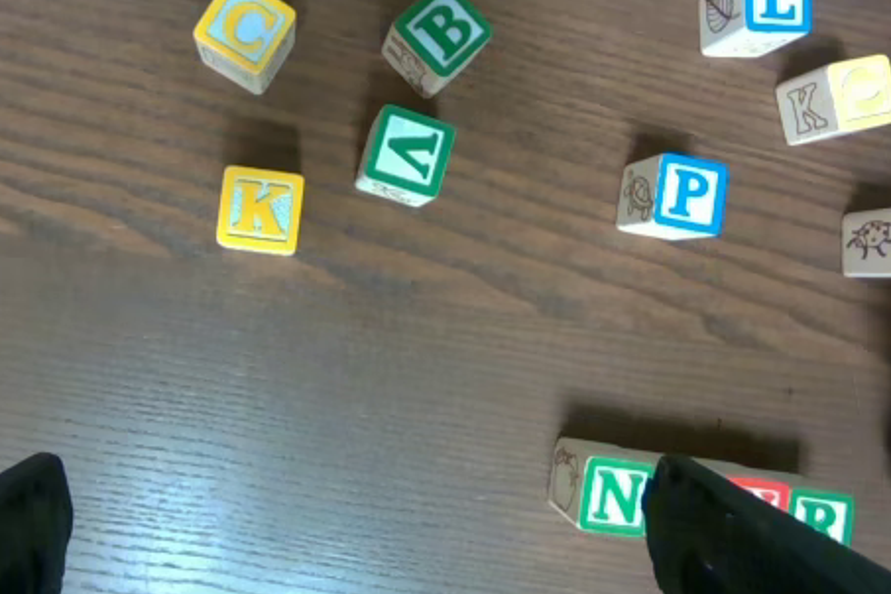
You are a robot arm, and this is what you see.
If the wooden cube near (756,6) were nudged toward the picture's centre line, which way would it travel, left or right?
(A) right (B) left

B

Sorting the wooden cube near (756,6) and the yellow-topped cube near (262,193) by pixel row counted from the top, largest first, which ends up first in the list: the yellow-topped cube near (262,193) or the wooden cube near (756,6)?
(A) the wooden cube (B) the yellow-topped cube

B

If I poke the left side of the wooden cube near (756,6), as seen in the image, does it move closer to the block near (244,30)?
(A) no (B) yes

A

